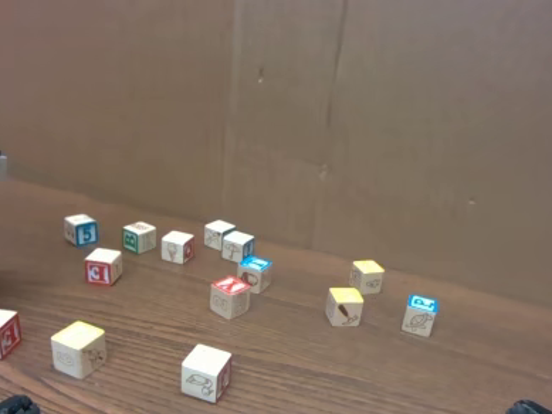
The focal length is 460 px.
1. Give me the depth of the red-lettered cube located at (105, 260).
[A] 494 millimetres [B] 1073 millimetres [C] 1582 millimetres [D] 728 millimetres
A
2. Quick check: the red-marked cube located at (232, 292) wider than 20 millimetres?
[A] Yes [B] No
A
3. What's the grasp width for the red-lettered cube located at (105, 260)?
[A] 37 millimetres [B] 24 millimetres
A
